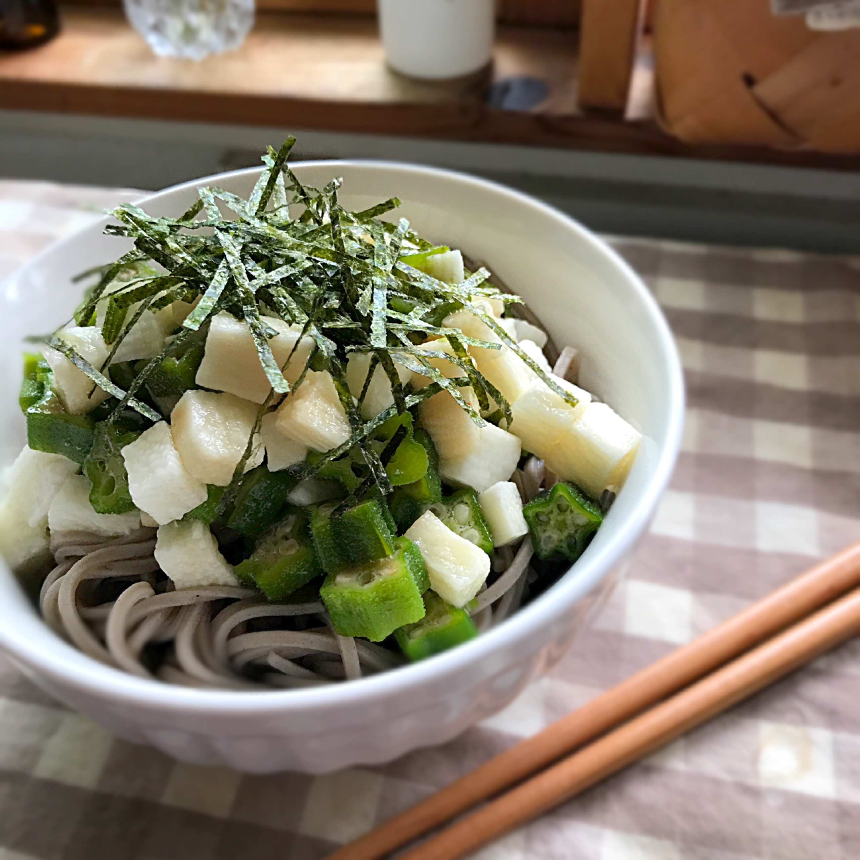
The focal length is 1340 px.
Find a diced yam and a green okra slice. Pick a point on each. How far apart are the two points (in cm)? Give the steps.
Diced yam: pixel (244, 358), depth ≈ 27.4 cm
Green okra slice: pixel (374, 597), depth ≈ 27.1 cm
Difference in the image plane ≈ 5.5 cm
Depth difference = 27.4 - 27.1 = 0.3 cm
Distance = √(difference in the image plane² + depth difference²) = √(5.5² + 0.3²) = 5.5 cm
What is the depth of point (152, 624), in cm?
27.0
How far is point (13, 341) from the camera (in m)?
0.33
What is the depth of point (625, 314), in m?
0.31
